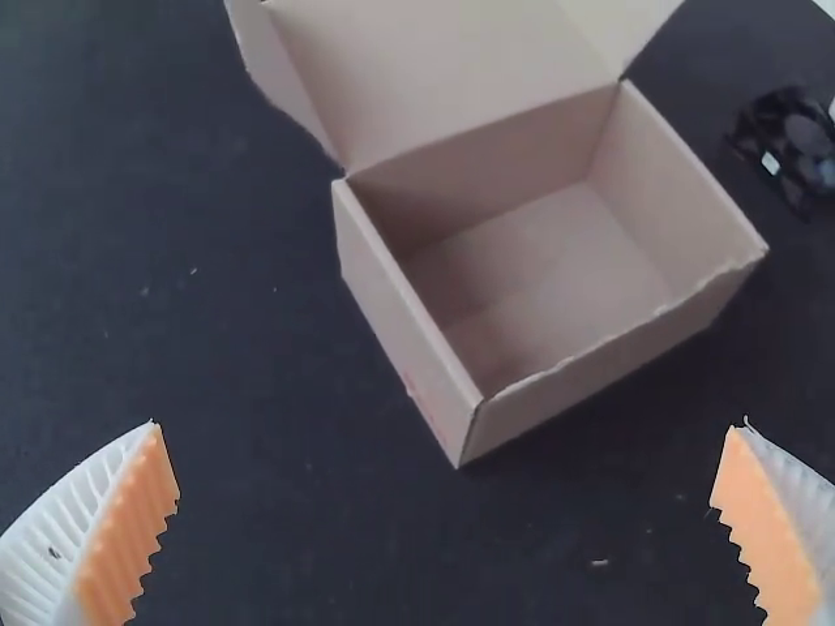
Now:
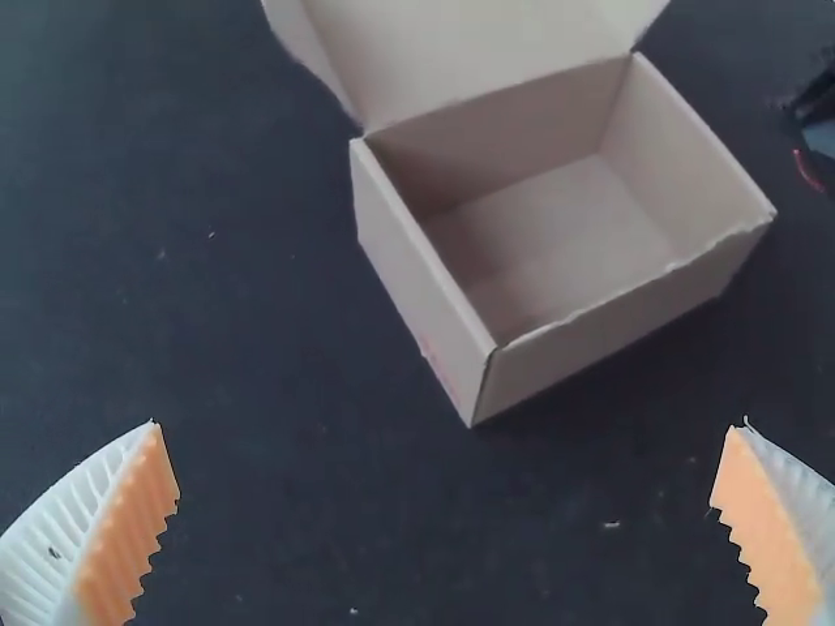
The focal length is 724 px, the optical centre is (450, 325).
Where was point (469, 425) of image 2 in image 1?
[456, 466]
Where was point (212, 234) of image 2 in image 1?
[194, 270]
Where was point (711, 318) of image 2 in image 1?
[700, 351]
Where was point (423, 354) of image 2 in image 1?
[409, 392]
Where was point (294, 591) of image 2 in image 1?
out of view
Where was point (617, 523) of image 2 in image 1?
[606, 560]
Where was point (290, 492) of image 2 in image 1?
[279, 535]
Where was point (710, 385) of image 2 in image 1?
[698, 419]
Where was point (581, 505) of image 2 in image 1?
[569, 544]
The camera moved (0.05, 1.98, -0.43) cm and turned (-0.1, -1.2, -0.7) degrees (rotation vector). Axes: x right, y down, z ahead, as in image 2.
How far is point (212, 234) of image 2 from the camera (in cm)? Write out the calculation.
Same point in image 1: (194, 270)
Lens distortion: too large to triangulate
Depth by eye ≈ 40.5 cm
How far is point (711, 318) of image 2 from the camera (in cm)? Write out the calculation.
Same point in image 1: (700, 351)
Lens distortion: too large to triangulate
Depth by eye ≈ 39.9 cm
